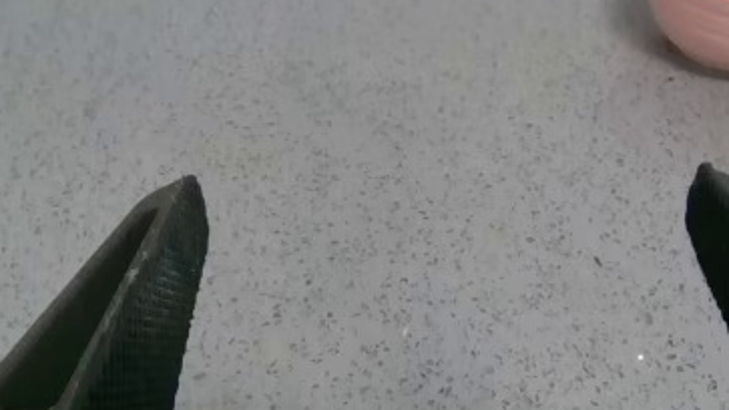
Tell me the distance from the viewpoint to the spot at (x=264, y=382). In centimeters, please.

29.2 cm

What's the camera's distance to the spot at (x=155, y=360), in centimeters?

9.7 cm

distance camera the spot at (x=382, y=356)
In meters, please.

0.302 m

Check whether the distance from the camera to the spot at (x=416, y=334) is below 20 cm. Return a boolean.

false

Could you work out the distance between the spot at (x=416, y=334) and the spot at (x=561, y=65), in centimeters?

26.8 cm

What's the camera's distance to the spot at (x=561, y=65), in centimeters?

48.1 cm

